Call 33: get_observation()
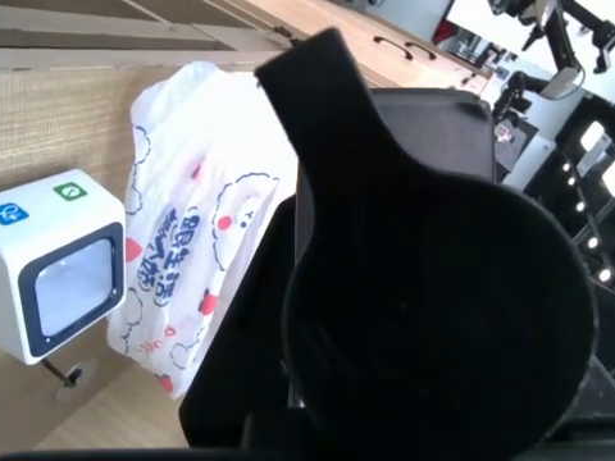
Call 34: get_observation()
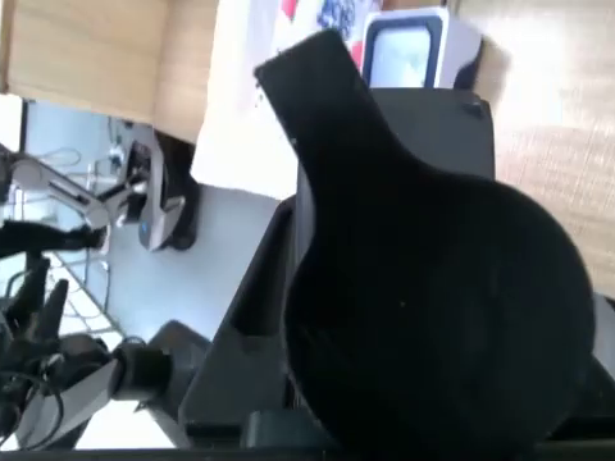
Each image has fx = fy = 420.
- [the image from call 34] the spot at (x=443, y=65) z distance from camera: 35.5 centimetres.
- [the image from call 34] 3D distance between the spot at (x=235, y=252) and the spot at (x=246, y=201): 22.5 centimetres.
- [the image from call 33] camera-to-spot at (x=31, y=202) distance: 29.5 centimetres.
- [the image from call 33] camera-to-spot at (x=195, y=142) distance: 35.6 centimetres.
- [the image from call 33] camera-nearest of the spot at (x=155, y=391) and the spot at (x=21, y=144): The spot at (x=21, y=144).
